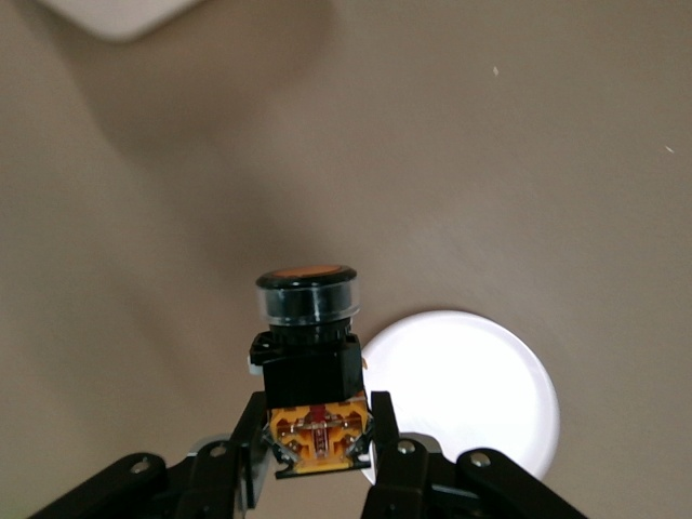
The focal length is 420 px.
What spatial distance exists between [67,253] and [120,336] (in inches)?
3.83

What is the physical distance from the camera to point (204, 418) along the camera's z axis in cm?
40.1

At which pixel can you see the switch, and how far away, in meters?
(307, 325), 0.139 meters

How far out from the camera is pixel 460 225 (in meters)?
0.381

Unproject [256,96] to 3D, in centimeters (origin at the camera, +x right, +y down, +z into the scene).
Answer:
(-8.6, -15.5, 39.2)

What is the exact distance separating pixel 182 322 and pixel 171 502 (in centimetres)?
31.9

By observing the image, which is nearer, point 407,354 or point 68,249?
point 407,354

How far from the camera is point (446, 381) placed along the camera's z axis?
38.0cm

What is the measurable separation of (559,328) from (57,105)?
52.2 cm

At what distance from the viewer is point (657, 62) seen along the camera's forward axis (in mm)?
366

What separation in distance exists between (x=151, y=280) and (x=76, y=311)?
85 mm

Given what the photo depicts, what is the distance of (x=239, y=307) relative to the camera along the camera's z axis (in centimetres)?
39.7

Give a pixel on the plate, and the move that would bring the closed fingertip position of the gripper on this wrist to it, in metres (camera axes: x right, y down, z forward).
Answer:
[476,401], offset (0.127, 0.068, 0.215)

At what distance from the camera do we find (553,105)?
0.373m

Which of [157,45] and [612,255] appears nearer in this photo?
[612,255]

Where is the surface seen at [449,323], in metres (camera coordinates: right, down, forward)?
(0.091, 0.056, 0.377)

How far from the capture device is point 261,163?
0.393 meters

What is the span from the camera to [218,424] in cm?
40.0
